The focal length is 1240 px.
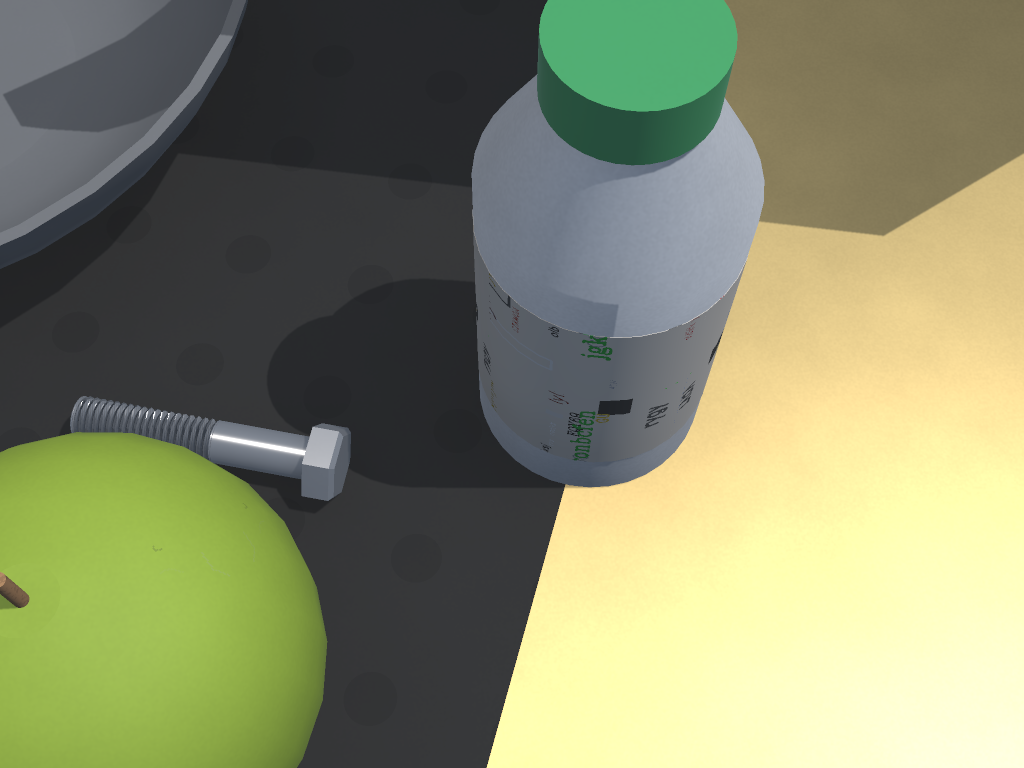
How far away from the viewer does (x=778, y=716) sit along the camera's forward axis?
0.262 metres

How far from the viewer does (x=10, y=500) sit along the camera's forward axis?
20.3cm

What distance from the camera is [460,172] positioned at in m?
0.323

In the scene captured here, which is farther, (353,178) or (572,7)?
(353,178)

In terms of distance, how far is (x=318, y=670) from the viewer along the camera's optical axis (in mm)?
223

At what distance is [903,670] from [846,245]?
10.8 cm

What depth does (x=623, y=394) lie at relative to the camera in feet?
0.790

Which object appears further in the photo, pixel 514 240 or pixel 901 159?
pixel 901 159

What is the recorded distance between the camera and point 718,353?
30.0 cm

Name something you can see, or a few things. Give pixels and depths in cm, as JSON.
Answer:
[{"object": "bottle", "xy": [611, 236], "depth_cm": 20.2}]

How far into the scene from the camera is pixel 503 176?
21.0 cm

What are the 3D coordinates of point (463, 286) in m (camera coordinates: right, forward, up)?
(-0.012, 0.307, 0.024)

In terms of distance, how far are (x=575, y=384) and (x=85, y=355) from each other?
5.09 inches

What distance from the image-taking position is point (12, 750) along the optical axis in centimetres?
18.7

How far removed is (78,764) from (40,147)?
0.186 m

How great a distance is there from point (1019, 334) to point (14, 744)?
0.785 ft

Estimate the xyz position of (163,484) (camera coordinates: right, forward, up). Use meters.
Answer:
(-0.059, 0.210, -0.017)

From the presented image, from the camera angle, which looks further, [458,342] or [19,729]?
[458,342]
